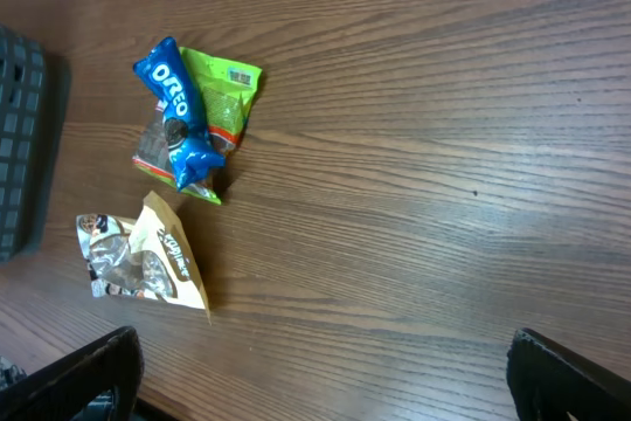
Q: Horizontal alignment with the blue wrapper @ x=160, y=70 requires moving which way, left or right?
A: left
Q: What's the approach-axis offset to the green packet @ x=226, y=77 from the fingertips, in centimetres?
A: 38.9 centimetres
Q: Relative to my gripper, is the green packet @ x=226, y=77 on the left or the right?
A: left
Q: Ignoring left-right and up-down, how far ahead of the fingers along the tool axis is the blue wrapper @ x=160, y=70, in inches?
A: 14.2 inches
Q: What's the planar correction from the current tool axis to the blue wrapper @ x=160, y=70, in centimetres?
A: left 17.8 centimetres, up 3.8 centimetres
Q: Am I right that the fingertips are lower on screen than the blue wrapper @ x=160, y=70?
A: yes
